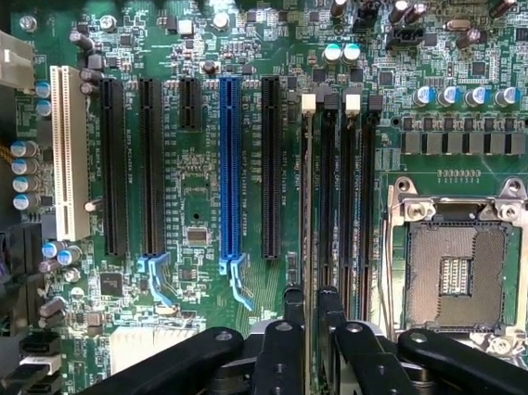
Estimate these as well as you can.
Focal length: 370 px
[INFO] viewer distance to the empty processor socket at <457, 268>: 18.8 centimeters.
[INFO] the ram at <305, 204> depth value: 18.8 centimeters.
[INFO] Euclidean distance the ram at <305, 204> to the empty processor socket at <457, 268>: 8.5 centimeters.
